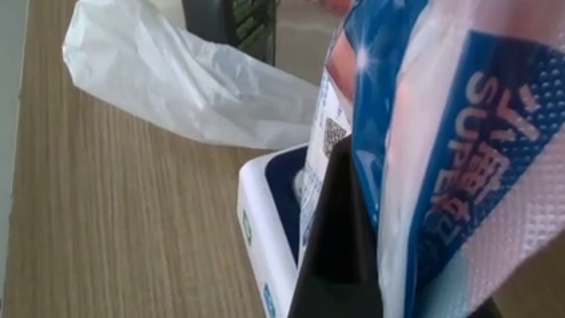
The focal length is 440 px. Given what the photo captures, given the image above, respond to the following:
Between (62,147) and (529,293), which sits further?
(62,147)

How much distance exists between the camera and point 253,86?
0.813 feet

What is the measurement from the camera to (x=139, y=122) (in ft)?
1.066

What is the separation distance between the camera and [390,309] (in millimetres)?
68

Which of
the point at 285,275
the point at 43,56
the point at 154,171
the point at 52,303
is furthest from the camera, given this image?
the point at 43,56

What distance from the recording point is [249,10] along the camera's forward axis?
28.7 cm

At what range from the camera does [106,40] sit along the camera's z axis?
28.5 cm

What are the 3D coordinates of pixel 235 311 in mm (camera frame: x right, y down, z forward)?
(-25, 85, 243)

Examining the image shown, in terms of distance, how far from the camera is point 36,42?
37.3cm

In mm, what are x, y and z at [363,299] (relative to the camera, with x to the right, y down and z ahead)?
(14, 25, 75)

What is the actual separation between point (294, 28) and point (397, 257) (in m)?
0.352

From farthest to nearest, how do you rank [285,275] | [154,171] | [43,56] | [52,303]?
[43,56], [154,171], [52,303], [285,275]

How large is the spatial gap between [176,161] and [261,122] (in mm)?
80

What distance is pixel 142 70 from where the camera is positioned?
0.919 ft

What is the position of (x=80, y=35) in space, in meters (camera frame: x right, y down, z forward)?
(-0.126, -0.078, 0.292)

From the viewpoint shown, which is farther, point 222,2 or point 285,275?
point 222,2

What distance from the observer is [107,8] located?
27.8cm

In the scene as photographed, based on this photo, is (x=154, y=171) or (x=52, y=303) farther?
(x=154, y=171)

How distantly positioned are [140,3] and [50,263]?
0.524 feet

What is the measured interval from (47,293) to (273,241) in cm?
13.3

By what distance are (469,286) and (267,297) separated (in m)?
0.176

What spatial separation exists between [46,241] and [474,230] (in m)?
0.268

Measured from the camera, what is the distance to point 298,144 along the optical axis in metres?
0.264
